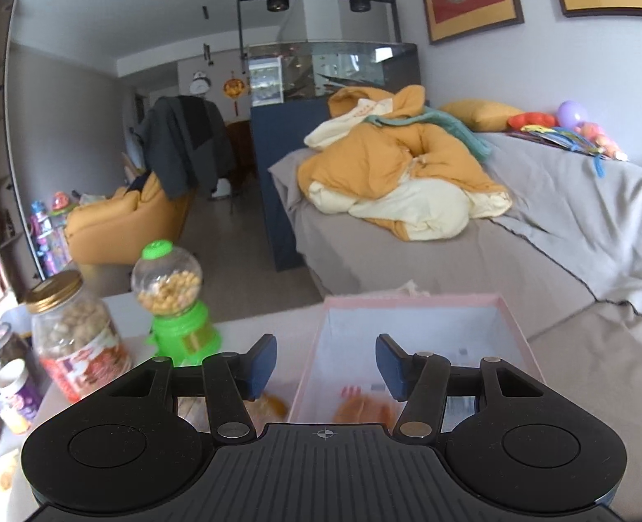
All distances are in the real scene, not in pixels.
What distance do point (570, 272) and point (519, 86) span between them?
32.85 inches

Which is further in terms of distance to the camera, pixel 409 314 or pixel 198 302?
pixel 198 302

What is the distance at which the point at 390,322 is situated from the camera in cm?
32.8

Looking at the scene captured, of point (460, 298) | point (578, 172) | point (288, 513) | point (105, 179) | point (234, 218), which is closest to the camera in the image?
point (288, 513)

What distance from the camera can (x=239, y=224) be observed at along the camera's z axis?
2.574m

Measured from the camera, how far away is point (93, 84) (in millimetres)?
2905

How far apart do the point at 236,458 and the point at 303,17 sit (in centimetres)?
348.7

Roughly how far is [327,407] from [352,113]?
1149mm

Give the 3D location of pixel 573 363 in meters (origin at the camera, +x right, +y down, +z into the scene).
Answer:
(0.391, 0.157, 0.340)

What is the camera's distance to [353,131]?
1035mm

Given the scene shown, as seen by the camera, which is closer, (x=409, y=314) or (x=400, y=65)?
(x=409, y=314)

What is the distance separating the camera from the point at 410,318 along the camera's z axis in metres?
0.323

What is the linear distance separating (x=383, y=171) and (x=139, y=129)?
3.326ft

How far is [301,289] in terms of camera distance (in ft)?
5.079

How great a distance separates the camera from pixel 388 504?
0.130 ft

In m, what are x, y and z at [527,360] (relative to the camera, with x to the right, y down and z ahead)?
(0.179, 0.085, 0.215)

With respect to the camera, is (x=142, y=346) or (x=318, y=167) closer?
(x=142, y=346)

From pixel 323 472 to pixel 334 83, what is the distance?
5.888 ft

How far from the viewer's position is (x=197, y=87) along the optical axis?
164.58 inches

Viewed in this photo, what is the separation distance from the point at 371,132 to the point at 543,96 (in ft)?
2.332

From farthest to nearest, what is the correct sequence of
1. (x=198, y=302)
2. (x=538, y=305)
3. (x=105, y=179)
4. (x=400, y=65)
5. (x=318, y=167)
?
(x=105, y=179) > (x=400, y=65) > (x=318, y=167) > (x=538, y=305) > (x=198, y=302)

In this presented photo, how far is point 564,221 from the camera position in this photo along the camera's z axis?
0.685 meters

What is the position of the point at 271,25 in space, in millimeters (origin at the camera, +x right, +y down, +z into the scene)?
(-758, -3550, 3626)
